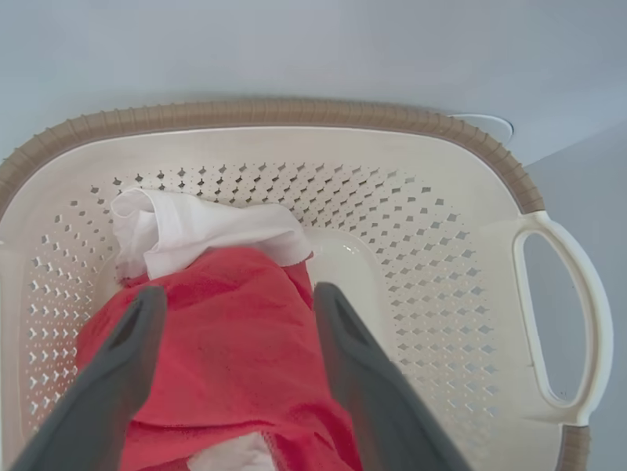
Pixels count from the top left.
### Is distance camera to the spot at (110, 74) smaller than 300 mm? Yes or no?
yes

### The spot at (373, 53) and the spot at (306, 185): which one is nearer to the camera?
Looks like the spot at (373, 53).

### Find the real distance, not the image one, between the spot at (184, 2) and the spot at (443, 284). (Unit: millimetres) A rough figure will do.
That's roughly 208 mm.

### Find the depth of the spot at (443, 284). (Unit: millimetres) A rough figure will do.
About 251 mm.

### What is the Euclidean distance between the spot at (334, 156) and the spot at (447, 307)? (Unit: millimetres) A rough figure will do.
Around 115 mm.

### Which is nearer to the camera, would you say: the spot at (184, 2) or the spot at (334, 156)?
Looks like the spot at (184, 2).

